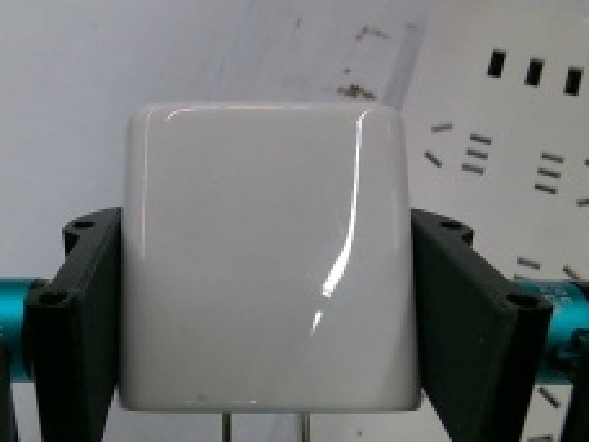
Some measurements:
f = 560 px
Operator: Give me the direct distance from the strip located at x=528, y=169 to pixel x=21, y=233. Measure in millimetres. Format: JSON
Robot: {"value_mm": 204}
Operator: How far is pixel x=399, y=32 from where the picture was taken? Measure in millimetres. Format: JSON
Robot: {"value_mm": 272}
Operator: Camera distance of pixel x=520, y=215? Measure in millimetres. Format: JSON
Robot: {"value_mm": 210}
